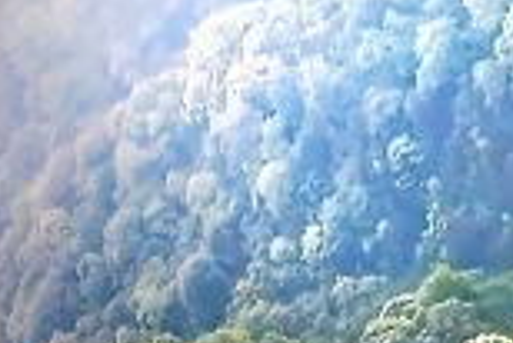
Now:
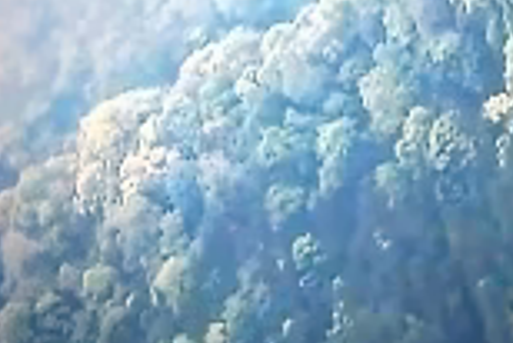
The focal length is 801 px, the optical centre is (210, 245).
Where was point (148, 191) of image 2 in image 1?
[250, 98]
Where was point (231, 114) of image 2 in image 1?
[332, 19]
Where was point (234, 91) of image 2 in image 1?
out of view
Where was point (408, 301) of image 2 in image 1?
[503, 199]
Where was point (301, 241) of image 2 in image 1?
[398, 142]
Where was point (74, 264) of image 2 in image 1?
[181, 171]
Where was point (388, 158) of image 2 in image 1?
[487, 55]
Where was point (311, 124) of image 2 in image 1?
[411, 25]
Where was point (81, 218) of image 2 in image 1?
[188, 126]
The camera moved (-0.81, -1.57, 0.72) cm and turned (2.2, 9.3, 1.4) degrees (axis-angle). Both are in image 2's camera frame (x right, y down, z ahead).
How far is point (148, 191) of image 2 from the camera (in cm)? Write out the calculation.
Match in image 1: (250, 98)
Lens distortion: small
Corrected for the turn = (250, 98) rotated by (-2.2, -9.3, -1.4) degrees = (116, 130)
Disparity in y = 130 - 191 = -61 px
Pixels from centre = 130 - 245 = -115 px
Depth = (focal length · move down - pixels from centre · move ahead) / disparity = (801 · (-1.57) - (-115) · 0.72) / (-61) = (-1257.57 - (-82.8)) / (-61) = -1174.77 / (-61) = 19.3 cm
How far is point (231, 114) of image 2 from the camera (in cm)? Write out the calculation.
Match in image 1: (332, 19)
Lens distortion: small
Corrected for the turn = (332, 19) rotated by (-2.2, -9.3, -1.4) degrees = (195, 53)
Disparity in y = 53 - 114 = -61 px
Pixels from centre = 53 - 245 = -192 px
Depth = (focal length · move down - pixels from centre · move ahead) / disparity = (801 · (-1.57) - (-192) · 0.72) / (-61) = (-1257.57 - (-138.24)) / (-61) = -1119.33 / (-61) = 18.3 cm
